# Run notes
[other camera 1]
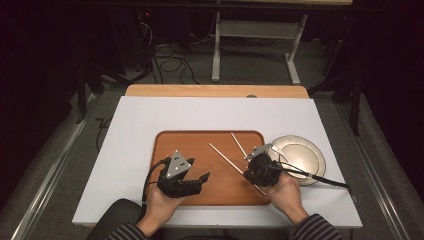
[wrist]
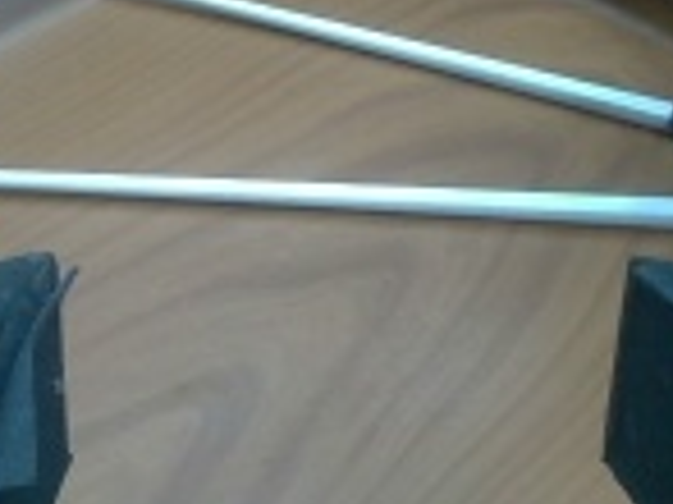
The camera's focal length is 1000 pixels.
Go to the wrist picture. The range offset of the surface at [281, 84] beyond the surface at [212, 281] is 48 millimeters.
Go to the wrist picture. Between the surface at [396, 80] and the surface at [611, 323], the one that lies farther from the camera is the surface at [396, 80].
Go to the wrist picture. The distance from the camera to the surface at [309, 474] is 193 millimeters.
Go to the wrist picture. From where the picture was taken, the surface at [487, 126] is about 266 millimeters away.
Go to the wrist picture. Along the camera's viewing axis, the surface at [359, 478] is 194 millimeters out.
